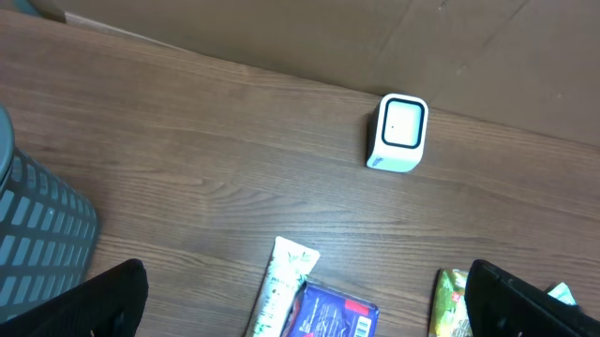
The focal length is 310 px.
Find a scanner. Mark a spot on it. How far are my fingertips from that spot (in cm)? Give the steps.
Where the fingertips would meet: pixel (298, 276), depth ≈ 9.5 cm
Scanner: pixel (398, 133), depth ≈ 53.6 cm
Forward = object depth - fingertip depth = 53.6 - 9.5 = 44.1 cm
Right of the fingertips ≈ 17.3 cm
Down from the fingertips ≈ -9.6 cm
Total distance = √(forward² + right² + down²) = √(44.1² + 17.3² + (-9.6)²) = 48.3 cm
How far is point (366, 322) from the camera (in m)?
0.441
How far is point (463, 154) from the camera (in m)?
0.623
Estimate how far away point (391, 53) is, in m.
0.542
